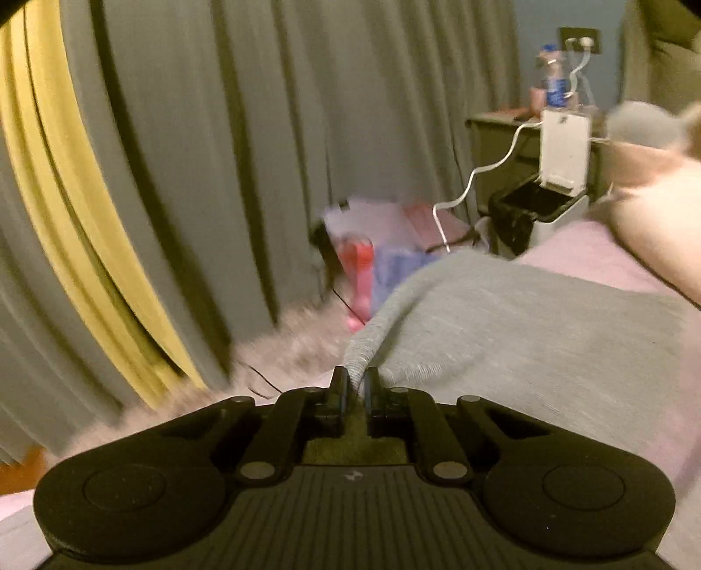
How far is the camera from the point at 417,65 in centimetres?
77.6

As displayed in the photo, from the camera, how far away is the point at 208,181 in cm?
74.5

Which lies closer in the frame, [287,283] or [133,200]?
[133,200]

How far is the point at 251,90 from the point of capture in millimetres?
678

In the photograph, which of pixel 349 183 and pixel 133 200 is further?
pixel 349 183

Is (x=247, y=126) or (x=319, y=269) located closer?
(x=247, y=126)

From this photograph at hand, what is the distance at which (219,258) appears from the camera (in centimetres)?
86.6

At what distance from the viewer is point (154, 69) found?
520 millimetres

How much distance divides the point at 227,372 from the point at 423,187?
0.864m

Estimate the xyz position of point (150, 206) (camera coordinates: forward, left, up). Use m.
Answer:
(0.710, 0.530, 0.254)

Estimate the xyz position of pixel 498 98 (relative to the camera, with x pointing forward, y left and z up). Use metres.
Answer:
(0.885, -0.493, 0.704)

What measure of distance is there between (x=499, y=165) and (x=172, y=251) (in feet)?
3.218

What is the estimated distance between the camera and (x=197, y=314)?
865 mm

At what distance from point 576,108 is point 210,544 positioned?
2.969 ft

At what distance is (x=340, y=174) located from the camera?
3.046ft

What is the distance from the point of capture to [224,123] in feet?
2.242

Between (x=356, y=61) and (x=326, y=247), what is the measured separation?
0.569 metres

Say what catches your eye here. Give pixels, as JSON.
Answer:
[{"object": "pale cream pillow", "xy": [649, 219]}]
